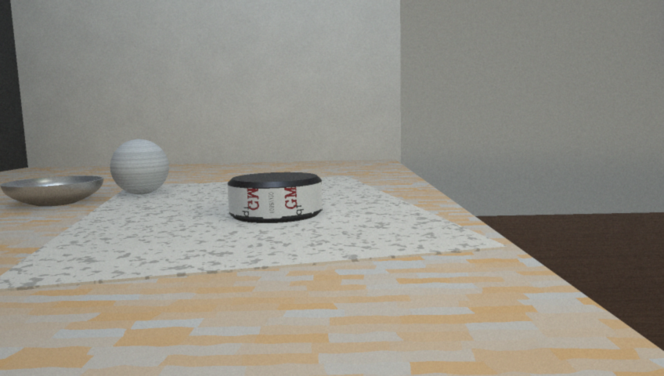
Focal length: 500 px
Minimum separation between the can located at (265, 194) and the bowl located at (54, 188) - 18.8 centimeters
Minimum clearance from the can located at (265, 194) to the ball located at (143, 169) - 16.1 centimeters
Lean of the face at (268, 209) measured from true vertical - 0 degrees
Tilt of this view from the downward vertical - 82 degrees
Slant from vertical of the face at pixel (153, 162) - 11 degrees
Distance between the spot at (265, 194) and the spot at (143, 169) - 23.2 centimeters
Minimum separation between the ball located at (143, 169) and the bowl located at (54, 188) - 0.9 centimeters
